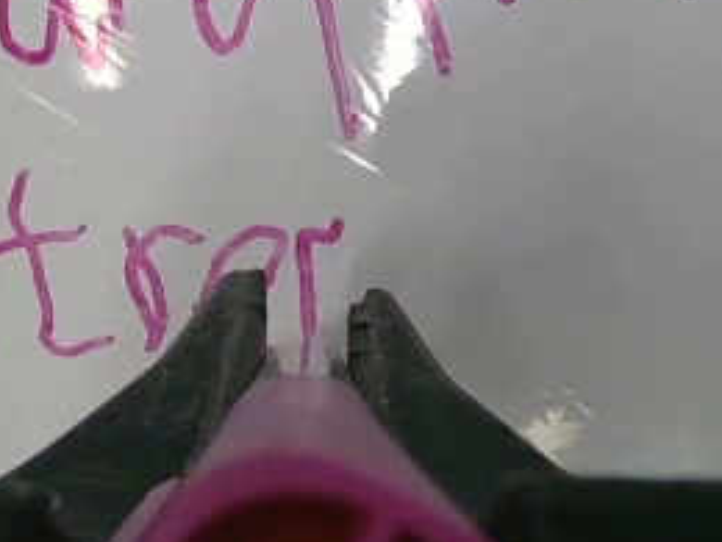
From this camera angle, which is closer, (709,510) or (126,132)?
(709,510)

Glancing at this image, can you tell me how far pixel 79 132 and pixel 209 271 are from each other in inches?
1.34

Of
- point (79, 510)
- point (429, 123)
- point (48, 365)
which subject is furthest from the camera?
point (48, 365)

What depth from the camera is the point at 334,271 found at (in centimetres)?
18.9

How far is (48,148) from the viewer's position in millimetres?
195

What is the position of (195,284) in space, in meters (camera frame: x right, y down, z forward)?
(-0.030, 0.002, 0.198)

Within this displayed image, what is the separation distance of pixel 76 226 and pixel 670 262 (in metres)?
0.10

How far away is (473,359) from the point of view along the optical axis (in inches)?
7.42

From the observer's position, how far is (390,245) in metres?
0.18

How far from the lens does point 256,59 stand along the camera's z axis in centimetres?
17.6

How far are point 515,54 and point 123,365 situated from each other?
0.322 ft

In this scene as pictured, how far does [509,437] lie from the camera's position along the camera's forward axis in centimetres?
9.4

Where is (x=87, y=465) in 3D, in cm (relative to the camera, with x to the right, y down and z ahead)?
(-2.1, 1.5, 8.6)

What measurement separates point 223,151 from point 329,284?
0.097 feet

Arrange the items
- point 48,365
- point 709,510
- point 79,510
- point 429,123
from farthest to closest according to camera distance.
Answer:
point 48,365, point 429,123, point 79,510, point 709,510

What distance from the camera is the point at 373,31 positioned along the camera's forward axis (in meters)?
0.17

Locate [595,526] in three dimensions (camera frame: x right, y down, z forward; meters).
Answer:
(0.007, 0.008, 0.035)

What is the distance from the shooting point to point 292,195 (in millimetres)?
185

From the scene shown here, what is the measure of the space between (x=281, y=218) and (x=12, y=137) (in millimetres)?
53

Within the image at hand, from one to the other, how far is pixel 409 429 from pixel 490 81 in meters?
0.09

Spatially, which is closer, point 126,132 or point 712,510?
point 712,510

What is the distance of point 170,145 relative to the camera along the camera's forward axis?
18.7cm

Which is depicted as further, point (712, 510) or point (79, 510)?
point (79, 510)
